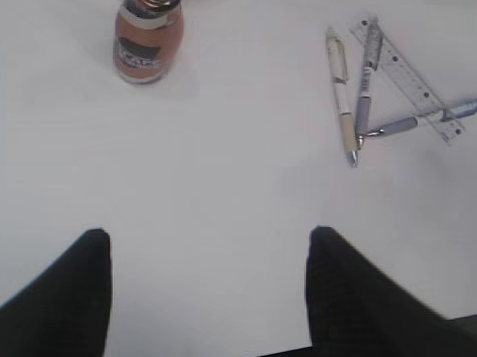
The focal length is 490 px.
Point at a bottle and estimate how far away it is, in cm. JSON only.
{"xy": [150, 24], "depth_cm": 36.9}
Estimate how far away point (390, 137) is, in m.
0.510
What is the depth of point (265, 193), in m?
0.471
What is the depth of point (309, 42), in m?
0.518
